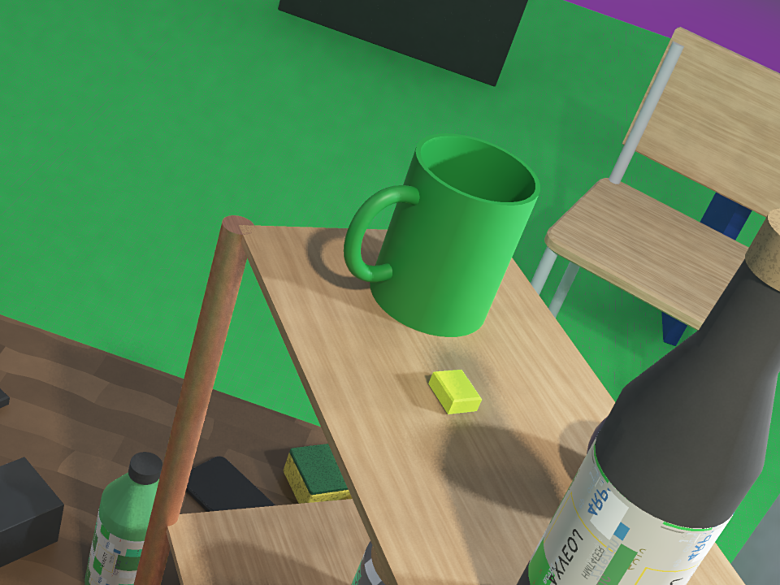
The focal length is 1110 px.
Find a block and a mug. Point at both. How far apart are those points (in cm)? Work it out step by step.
Block: pixel (454, 392), depth ≈ 61.5 cm
Mug: pixel (446, 234), depth ≈ 63.2 cm
Offset in the image plane ≈ 8.8 cm
Depth offset = 63.2 - 61.5 = 1.7 cm
Total distance = sqrt(offset in the image plane^2 + depth offset^2) = sqrt(8.8^2 + 1.7^2) = 9.0 cm
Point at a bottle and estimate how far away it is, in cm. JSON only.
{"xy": [123, 522], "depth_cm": 104.3}
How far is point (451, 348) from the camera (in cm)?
66.6
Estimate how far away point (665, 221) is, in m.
2.555
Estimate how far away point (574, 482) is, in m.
0.456
